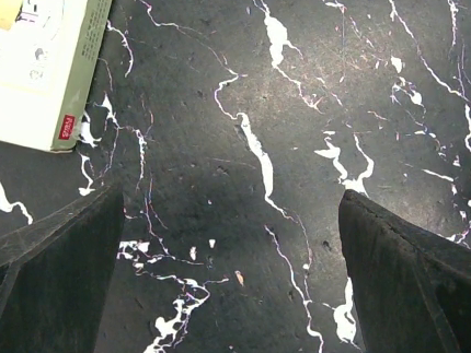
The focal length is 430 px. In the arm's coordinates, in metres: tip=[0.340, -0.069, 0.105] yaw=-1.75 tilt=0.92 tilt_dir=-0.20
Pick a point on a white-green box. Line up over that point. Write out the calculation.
White-green box: pixel (36, 30)
Spot straight below the gripper: (225, 184)
Offset right in the image ~ -0.091 m
Offset up in the image ~ 0.076 m
Image right, in the arm's axes = (cos(yaw), sin(yaw)) = (cos(-1.75), sin(-1.75)) = (-0.178, -0.984)
Image up, in the arm's axes = (-sin(yaw), cos(yaw)) = (0.984, -0.178)
Move = offset right * image right + offset up * image up = -0.091 * (-0.178, -0.984) + 0.076 * (0.984, -0.178) = (0.091, 0.076) m
Goal = tip + move = (0.340, -0.069) + (0.091, 0.076) = (0.431, 0.007) m
Distance to move = sqrt(0.091**2 + 0.076**2) = 0.119 m
Lined up to begin with (within 0.02 m)? 0.119 >= 0.02, so no
